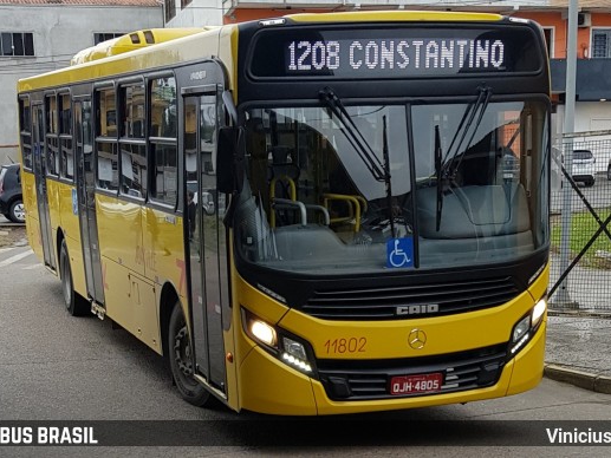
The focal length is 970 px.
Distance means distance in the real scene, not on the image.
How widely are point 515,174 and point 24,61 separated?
46636mm

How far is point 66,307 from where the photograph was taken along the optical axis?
13291 mm

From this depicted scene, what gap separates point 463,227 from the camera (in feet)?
22.0

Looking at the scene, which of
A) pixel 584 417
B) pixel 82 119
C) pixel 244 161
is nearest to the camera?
pixel 244 161

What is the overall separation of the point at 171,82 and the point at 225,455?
3.06 meters

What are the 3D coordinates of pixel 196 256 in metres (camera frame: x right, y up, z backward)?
(-0.82, -0.21, -7.31)

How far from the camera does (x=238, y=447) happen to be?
23.0 ft

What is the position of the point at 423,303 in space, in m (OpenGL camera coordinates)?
(0.79, -0.50, -6.48)

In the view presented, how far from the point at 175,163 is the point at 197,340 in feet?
4.75

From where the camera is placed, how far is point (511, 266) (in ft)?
22.1

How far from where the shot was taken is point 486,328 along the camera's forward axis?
666 centimetres

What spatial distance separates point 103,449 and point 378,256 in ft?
8.11

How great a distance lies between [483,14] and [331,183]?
1676 millimetres

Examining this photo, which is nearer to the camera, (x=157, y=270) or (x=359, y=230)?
(x=359, y=230)

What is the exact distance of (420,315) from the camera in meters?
6.48

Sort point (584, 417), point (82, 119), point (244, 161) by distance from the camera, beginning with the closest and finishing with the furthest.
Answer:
1. point (244, 161)
2. point (584, 417)
3. point (82, 119)

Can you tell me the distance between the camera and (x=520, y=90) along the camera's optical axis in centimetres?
684

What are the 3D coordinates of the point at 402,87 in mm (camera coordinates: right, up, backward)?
(651, 949, -6522)

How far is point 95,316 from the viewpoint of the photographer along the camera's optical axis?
12.9m

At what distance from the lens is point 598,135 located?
1029cm

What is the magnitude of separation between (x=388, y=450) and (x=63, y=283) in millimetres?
7626

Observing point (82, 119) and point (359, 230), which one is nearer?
point (359, 230)

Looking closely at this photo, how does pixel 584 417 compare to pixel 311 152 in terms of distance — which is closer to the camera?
pixel 311 152
